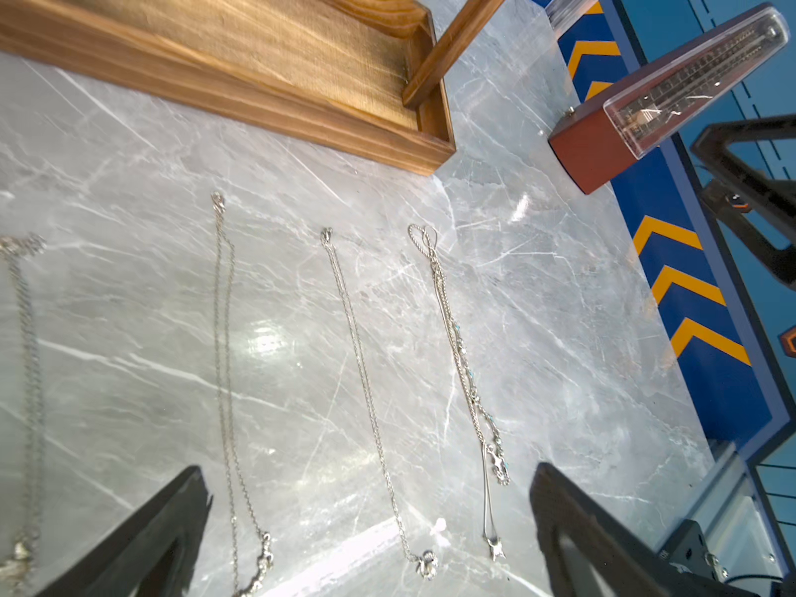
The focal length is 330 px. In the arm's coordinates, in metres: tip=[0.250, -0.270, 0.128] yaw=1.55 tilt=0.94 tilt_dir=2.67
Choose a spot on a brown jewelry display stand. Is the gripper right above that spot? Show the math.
Brown jewelry display stand: pixel (307, 69)
Where the gripper would land: (266, 452)
Gap right in the image: about 0.003 m
Gap up in the image: about 0.267 m
Image right, in the arm's axes = (cos(yaw), sin(yaw)) = (cos(1.55), sin(1.55)) = (0.021, 1.000)
Image up, in the arm's axes = (-sin(yaw), cos(yaw)) = (-1.000, 0.021)
Move = gap right * image right + gap up * image up = 0.003 * (0.021, 1.000) + 0.267 * (-1.000, 0.021) = (-0.267, 0.009) m
New position = tip + move = (0.250, -0.270) + (-0.267, 0.009) = (-0.017, -0.261) m
Length of the move = sqrt((-0.267)^2 + 0.009^2) = 0.267 m
Lined up (within 0.02 m)? 0.267 >= 0.02, so no
